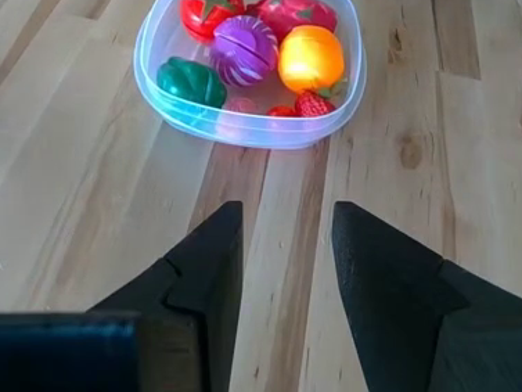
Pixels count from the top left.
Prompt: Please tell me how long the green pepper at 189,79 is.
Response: Approximately 5.1 cm

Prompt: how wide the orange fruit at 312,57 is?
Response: Approximately 4.7 cm

